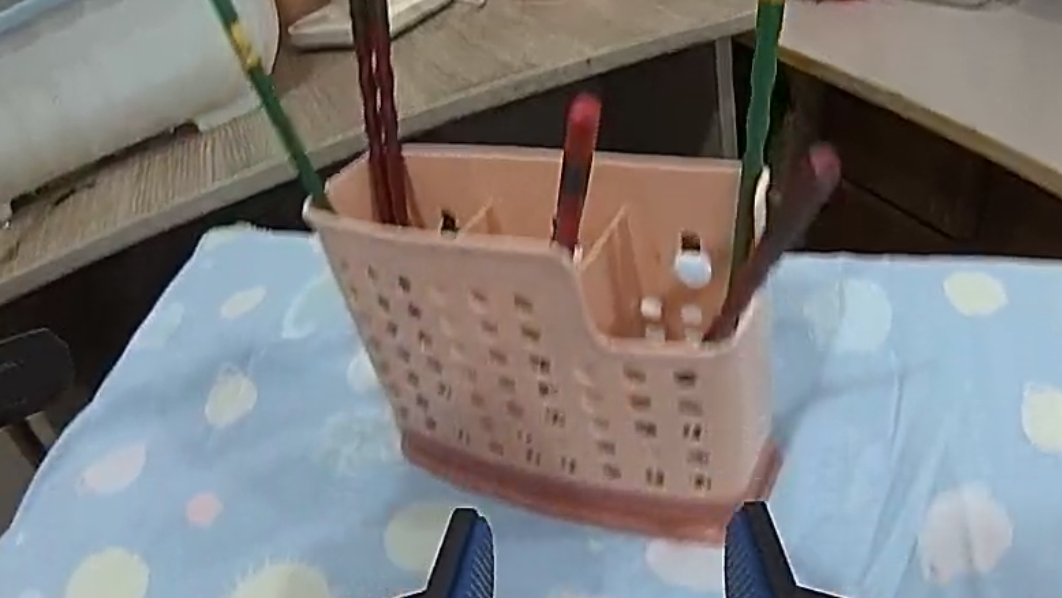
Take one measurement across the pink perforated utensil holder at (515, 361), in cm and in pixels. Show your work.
True span ≈ 15.8 cm
Edge pixels: (535, 508), (548, 151)
Span in pixels = √((548 − 535)² + (508 − 151)²) = 357 px
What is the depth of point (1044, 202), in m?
0.61
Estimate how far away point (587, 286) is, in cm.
31.9
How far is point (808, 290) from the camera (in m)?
0.44
